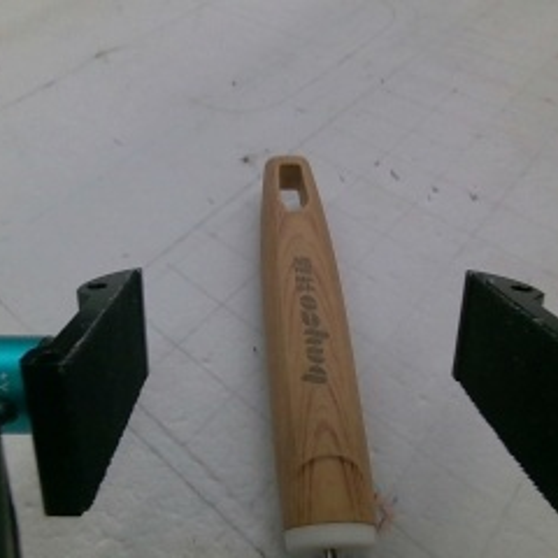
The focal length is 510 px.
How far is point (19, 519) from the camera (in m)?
0.123
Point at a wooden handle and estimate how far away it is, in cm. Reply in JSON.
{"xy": [319, 435], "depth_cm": 11.8}
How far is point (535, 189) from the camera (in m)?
0.194
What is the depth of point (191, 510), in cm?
12.5
